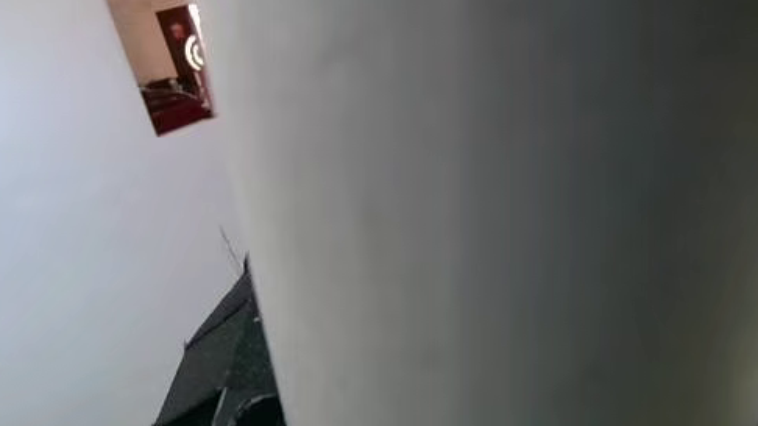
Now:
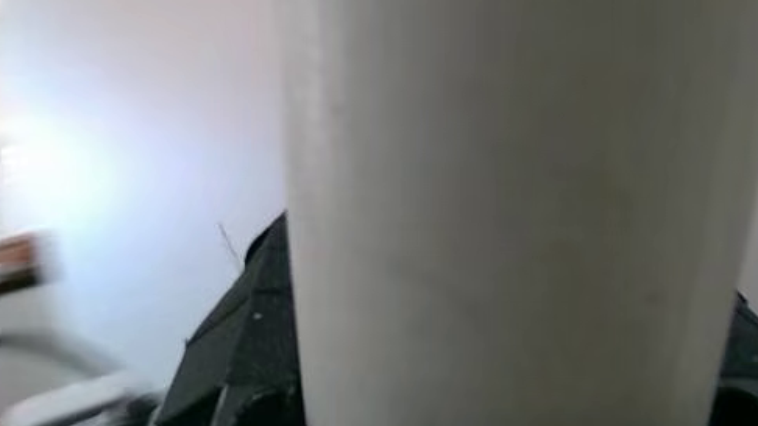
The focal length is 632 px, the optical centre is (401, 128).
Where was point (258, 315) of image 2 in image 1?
on the gripper
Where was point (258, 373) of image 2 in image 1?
on the gripper
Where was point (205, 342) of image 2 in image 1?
on the gripper
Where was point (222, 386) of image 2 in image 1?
on the gripper
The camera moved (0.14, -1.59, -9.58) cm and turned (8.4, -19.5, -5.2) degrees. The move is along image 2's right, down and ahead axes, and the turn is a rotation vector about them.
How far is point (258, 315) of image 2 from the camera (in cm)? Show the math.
Match in image 1: it moves with the camera, so can't triangulate
Depth by eye ≈ 6.6 cm
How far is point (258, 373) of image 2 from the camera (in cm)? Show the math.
Match in image 1: it moves with the camera, so can't triangulate
Depth by eye ≈ 6.0 cm
